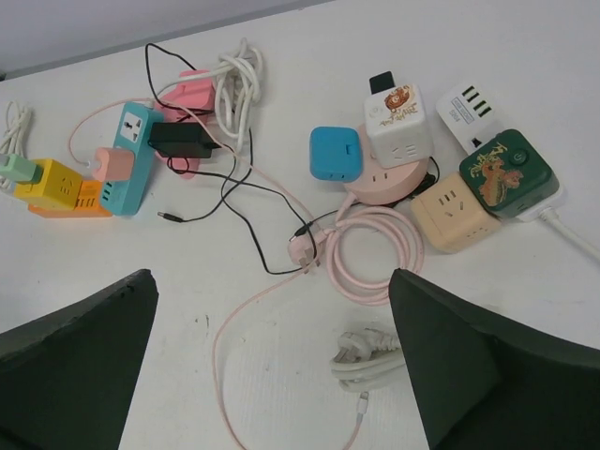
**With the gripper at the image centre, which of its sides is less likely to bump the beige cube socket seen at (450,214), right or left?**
left

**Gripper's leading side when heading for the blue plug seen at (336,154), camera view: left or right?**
right

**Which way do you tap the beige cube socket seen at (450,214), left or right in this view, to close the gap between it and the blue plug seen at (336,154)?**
left

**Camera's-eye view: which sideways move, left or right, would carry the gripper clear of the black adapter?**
right

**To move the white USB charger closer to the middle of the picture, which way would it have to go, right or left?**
left

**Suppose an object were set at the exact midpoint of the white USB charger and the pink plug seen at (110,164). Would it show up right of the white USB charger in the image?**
no

